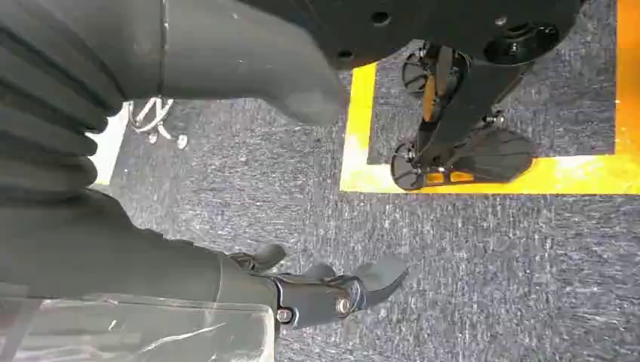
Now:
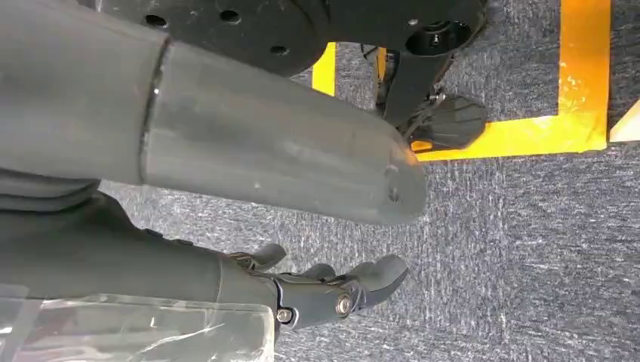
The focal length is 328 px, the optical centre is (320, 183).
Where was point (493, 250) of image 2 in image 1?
[538, 294]
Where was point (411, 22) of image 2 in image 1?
[499, 21]
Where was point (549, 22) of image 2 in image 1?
[604, 61]
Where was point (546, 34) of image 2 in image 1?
[600, 72]
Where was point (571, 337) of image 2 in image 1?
out of view
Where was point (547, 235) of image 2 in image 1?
[603, 283]
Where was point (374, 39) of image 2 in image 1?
[454, 41]
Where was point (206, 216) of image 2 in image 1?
[226, 234]
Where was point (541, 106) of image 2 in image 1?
[595, 144]
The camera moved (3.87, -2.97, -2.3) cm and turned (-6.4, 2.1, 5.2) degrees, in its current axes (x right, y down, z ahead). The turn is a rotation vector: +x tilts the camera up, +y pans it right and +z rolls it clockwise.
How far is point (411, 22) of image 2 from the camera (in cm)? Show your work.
Same point in image 1: (499, 21)
Lens distortion: small
Corrected for the turn = (499, 21) rotated by (6.4, -2.1, -5.2) degrees = (477, -40)
Disparity in x = 477 − 411 = 66 px
Pixels from centre = 477 − 320 = 157 px
Depth = (focal length × move right − pixels from centre × move ahead) / disparity = (328 × 3.87 − 157 × (-2.3)) / 66 = (1269.36 − (-361.1)) / 66 = 1630.46 / 66 = 24.7 cm
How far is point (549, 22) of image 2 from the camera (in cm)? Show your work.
Same point in image 1: (604, 61)
Lens distortion: small
Corrected for the turn = (604, 61) rotated by (6.4, -2.1, -5.2) degrees = (584, -4)
Disparity in x = 584 − 549 = 35 px
Pixels from centre = 584 − 320 = 264 px
Depth = (focal length × move right − pixels from centre × move ahead) / disparity = (328 × 3.87 − 264 × (-2.3)) / 35 = (1269.36 − (-607.2)) / 35 = 1876.56 / 35 = 53.6 cm
